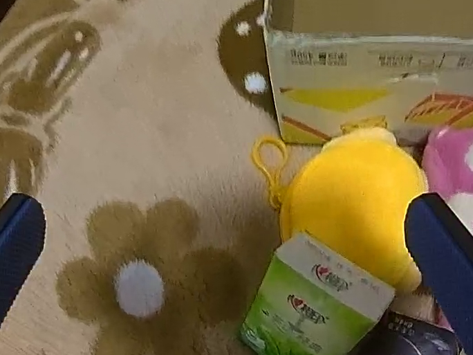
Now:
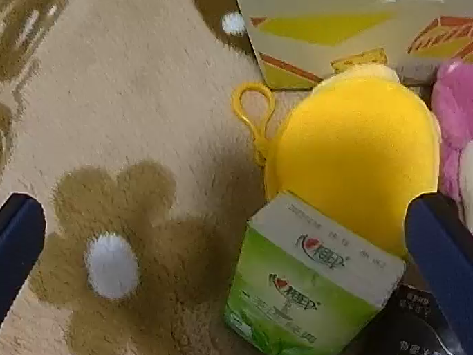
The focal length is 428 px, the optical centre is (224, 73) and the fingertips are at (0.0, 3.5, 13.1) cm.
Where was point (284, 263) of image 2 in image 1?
[301, 285]
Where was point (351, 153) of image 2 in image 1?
[354, 201]
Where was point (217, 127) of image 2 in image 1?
[238, 173]
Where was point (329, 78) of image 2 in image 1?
[337, 138]
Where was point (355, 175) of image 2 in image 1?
[356, 218]
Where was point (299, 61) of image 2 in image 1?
[314, 122]
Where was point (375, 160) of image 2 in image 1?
[373, 208]
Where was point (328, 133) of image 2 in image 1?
[335, 183]
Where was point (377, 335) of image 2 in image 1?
[367, 353]
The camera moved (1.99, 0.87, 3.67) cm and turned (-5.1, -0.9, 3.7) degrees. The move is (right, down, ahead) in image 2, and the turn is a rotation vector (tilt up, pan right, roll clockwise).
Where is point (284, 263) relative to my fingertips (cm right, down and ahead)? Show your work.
Match in image 1: (301, 285)
Lens distortion: too large to triangulate
Estimated depth ≈ 12.6 cm
Right of the camera ≈ 1.9 cm
Down from the camera ≈ 6.0 cm
Offset = (right, down, depth) - fingertips = (1.9, 6.0, 12.6) - (0.0, 3.5, 13.1) = (1.9, 2.5, -0.5) cm
Between the fingers? no
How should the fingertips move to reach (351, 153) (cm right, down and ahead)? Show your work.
Match in image 1: (354, 201)
Lens distortion: too large to triangulate
Estimated depth ≈ 16.8 cm
Right of the camera ≈ 5.2 cm
Down from the camera ≈ 3.3 cm
Offset = (right, down, depth) - fingertips = (5.2, 3.3, 16.8) - (0.0, 3.5, 13.1) = (5.2, -0.2, 3.7) cm
Between the fingers? no
